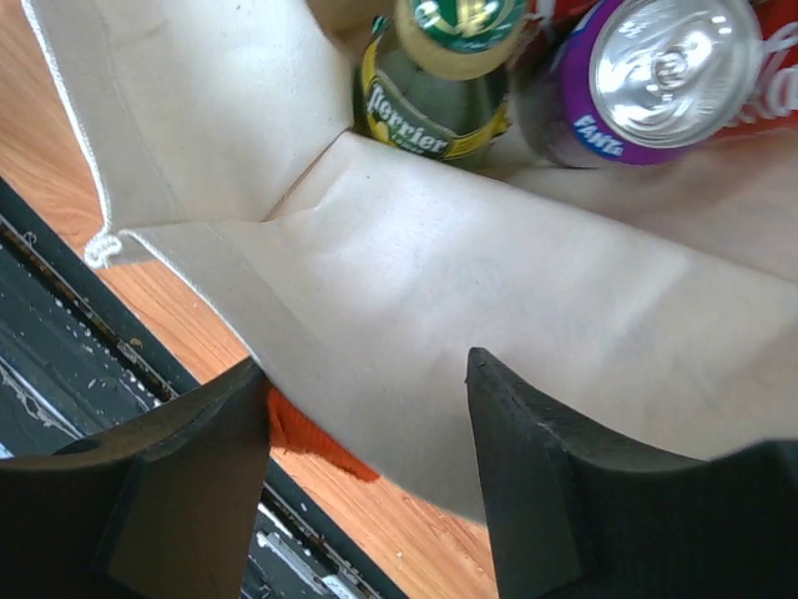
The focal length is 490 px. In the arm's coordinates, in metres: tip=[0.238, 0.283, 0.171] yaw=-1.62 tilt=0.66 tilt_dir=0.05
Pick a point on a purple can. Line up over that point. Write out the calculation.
Purple can: at (648, 75)
Spot straight below the gripper: (374, 360)
Gap right in the picture ≈ 0.090 m
Gap up in the picture ≈ 0.090 m
Picture right, in the arm's axes = (cos(yaw), sin(yaw)) = (cos(-1.62), sin(-1.62)) = (-0.049, -0.999)
Picture up, in the arm's axes = (-sin(yaw), cos(yaw)) = (0.999, -0.049)
Move = gap right × picture right + gap up × picture up = 0.090 × (-0.049, -0.999) + 0.090 × (0.999, -0.049) = (0.085, -0.094) m
Goal = tip + move = (0.238, 0.283) + (0.085, -0.094) = (0.323, 0.189) m
Distance to move = √(0.085² + (-0.094)²) = 0.127 m
Lined up before the move (within 0.02 m)? 0.127 ≥ 0.02, so no
